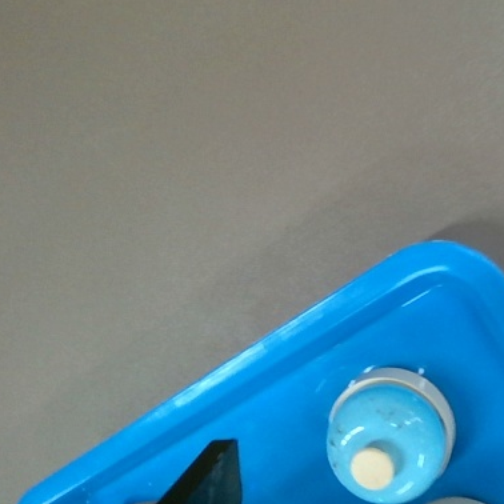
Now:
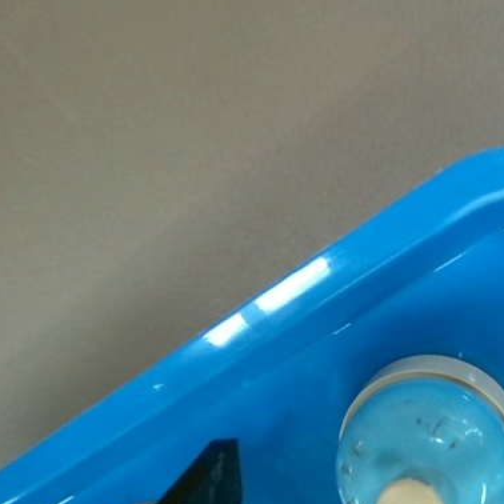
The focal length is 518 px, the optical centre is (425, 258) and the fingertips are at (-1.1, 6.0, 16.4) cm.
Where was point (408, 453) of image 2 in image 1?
[371, 432]
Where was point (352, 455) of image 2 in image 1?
[336, 433]
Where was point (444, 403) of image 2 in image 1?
[396, 400]
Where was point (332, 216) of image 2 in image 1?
[324, 274]
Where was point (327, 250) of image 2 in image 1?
[322, 301]
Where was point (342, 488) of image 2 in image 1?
[330, 455]
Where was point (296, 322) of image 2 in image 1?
[301, 346]
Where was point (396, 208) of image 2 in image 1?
[366, 276]
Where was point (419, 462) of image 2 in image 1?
[378, 437]
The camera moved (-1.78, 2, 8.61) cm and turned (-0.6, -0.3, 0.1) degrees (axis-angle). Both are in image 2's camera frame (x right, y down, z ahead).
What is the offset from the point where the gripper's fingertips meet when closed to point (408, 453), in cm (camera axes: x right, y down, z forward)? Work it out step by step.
Match in image 1: (371, 432)
Lens distortion: small
With the camera's turn undone = (371, 432) rotated by (0.6, 0.3, -0.1) degrees = (374, 426)
Shift in x = 374 - 408 = -34 px
Pixels from centre = 374 - 425 = -51 px
Depth = (focal length * move right - pixels from centre * move ahead) / shift = (518 * (-1.78) - (-51) * 8.61) / (-34) = (-922.04 - (-439.11)) / (-34) = -482.93 / (-34) = 14.2 cm
Right of the camera = (x - centre x) * depth / focal length = (408 - 425) * 14.2 / 518 = -0.5 cm
Down from the camera = (y - centre y) * depth / focal length = (453 - 258) * 14.2 / 518 = 5.3 cm
From the fingertips = (right, down, depth) - fingertips = (-0.5, 5.3, 14.2) - (-1.1, 6.0, 16.4) = (0.6, -0.7, -2.2) cm
Between the fingers? yes
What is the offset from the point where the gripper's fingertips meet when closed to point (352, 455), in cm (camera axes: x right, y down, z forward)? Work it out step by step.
Match in image 1: (336, 433)
Lens distortion: small
With the camera's turn undone = (336, 433) rotated by (0.6, 0.3, -0.1) degrees = (339, 427)
Shift in y = 427 - 455 = -28 px
Pixels from centre = 427 - 258 = 169 px
Depth = (focal length * move down - pixels from centre * move ahead) / shift = (518 * 2 - 169 * 8.61) / (-28) = (1036 - 1455.09) / (-28) = -419.09 / (-28) = 15.0 cm
Right of the camera = (x - centre x) * depth / focal length = (352 - 425) * 15.0 / 518 = -2.1 cm
Down from the camera = (y - centre y) * depth / focal length = (455 - 258) * 15.0 / 518 = 5.7 cm
From the fingertips = (right, down, depth) - fingertips = (-2.1, 5.7, 15.0) - (-1.1, 6.0, 16.4) = (-1.0, -0.3, -1.4) cm
Between the fingers? yes
